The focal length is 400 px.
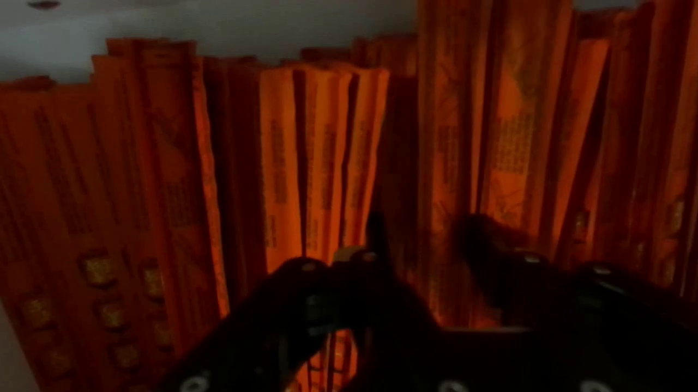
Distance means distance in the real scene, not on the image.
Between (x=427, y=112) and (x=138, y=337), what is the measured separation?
170 mm

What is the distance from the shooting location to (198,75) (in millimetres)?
133

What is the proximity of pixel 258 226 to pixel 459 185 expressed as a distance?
78 millimetres

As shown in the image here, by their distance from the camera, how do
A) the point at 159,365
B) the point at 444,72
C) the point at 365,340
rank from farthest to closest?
the point at 159,365 → the point at 444,72 → the point at 365,340

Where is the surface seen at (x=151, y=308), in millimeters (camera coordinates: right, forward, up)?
(-90, 181, -50)

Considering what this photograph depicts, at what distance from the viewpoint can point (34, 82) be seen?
160mm

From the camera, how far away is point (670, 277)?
16.2 cm

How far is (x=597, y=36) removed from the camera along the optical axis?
13.3cm

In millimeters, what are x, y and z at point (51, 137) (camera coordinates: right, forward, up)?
(-122, 163, 24)

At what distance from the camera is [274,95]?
128 mm

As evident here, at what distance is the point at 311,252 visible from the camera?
5.90 inches

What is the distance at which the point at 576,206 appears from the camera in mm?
153

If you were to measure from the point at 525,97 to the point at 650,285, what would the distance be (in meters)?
0.070

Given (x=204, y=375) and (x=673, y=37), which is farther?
(x=673, y=37)

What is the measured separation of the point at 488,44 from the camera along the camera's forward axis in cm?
13.9

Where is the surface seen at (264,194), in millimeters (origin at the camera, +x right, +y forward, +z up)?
(-32, 146, 1)

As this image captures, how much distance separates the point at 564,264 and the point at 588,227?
0.060 ft

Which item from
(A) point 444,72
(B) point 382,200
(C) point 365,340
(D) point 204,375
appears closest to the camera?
(D) point 204,375

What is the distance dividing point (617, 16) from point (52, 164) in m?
0.217

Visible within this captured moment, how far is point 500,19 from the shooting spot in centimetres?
13.5

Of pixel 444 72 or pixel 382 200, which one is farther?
pixel 382 200

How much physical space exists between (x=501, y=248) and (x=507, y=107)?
0.165 ft
